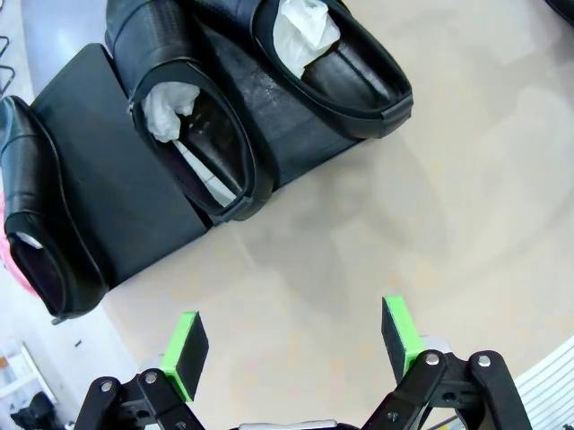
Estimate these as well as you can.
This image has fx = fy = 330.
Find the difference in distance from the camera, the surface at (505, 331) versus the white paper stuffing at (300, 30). 144 millimetres
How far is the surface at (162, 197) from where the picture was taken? 317 millimetres
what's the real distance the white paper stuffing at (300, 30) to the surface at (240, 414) 463 millimetres
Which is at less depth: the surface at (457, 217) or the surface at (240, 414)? The surface at (457, 217)
